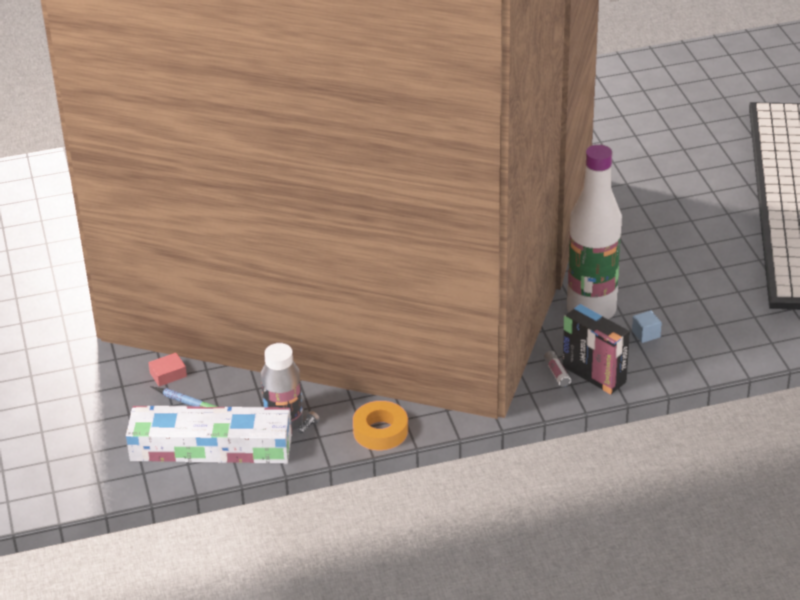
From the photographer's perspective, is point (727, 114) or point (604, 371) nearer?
point (604, 371)

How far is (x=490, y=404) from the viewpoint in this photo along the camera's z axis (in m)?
2.177

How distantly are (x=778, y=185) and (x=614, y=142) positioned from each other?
238 millimetres

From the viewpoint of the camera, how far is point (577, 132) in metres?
2.323

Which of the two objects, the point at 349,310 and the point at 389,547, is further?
the point at 389,547

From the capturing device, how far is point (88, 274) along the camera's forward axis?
225.2 cm

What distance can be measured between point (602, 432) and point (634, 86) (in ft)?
2.211

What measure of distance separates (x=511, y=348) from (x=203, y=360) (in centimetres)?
38.0

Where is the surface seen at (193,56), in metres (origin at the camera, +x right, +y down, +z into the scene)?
(-0.215, -0.254, 1.997)

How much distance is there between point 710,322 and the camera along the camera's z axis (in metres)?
2.310

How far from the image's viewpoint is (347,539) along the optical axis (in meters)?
2.970

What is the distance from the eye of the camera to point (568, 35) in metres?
2.128

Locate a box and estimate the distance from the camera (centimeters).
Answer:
(209,434), 212.3 centimeters

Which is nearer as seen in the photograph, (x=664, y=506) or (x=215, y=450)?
(x=215, y=450)

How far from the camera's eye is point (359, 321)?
2.160m

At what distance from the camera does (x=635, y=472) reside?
306.7 centimetres

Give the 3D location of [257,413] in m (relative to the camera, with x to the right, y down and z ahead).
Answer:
(-0.160, 0.127, 2.147)

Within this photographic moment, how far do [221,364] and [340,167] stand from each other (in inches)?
14.11

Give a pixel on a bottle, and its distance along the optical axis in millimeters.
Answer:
[595,238], 2233 millimeters
